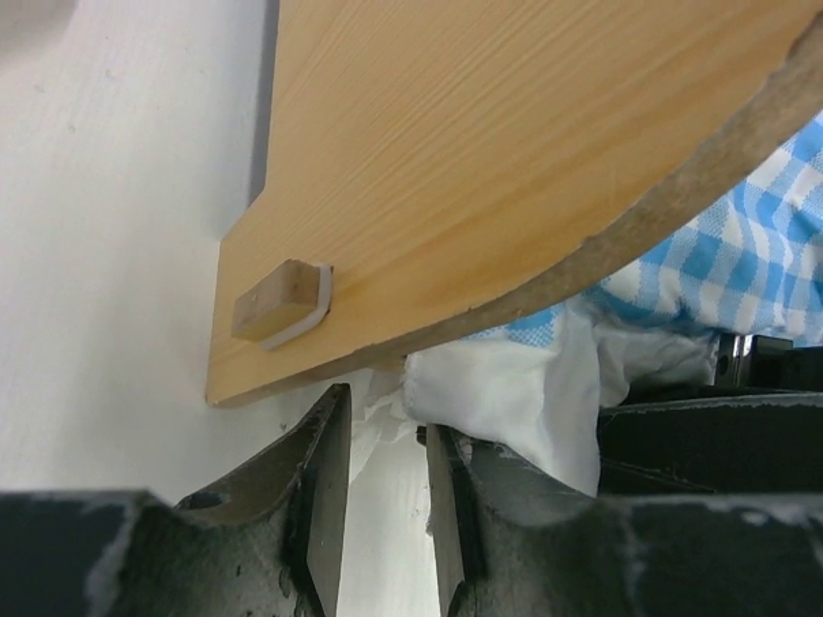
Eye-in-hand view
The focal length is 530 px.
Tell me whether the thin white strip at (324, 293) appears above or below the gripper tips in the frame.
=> Above
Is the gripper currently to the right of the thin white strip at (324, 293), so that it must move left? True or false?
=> True
